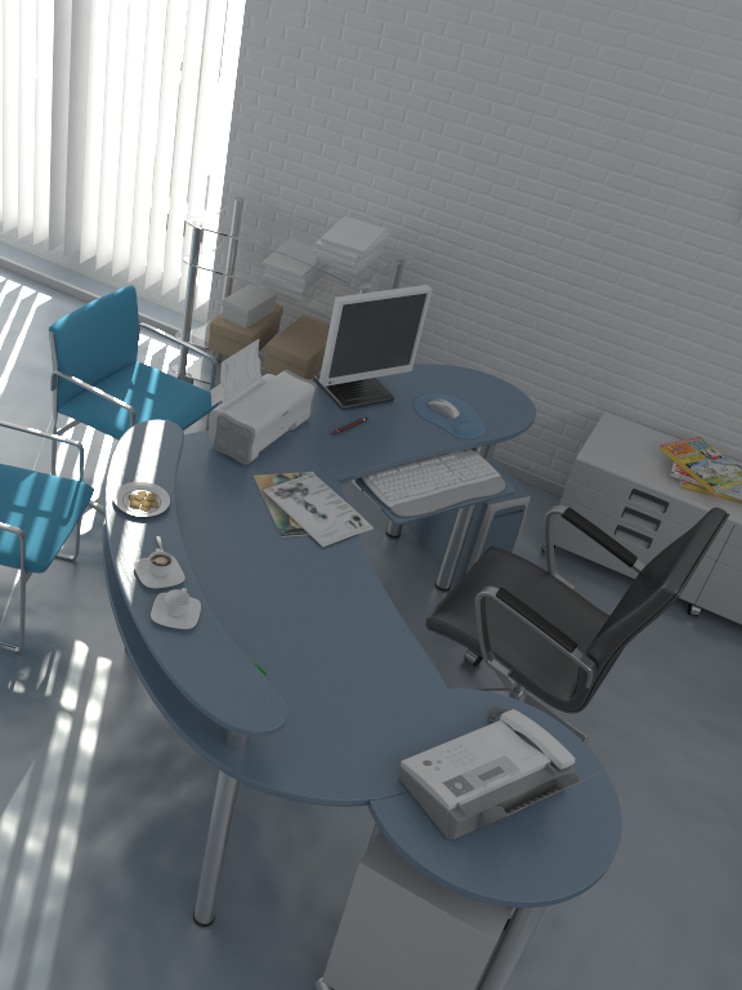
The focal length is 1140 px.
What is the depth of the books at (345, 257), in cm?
470.6
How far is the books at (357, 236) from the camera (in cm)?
466.9
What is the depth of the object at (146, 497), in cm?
319.7
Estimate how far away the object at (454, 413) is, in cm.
401.4
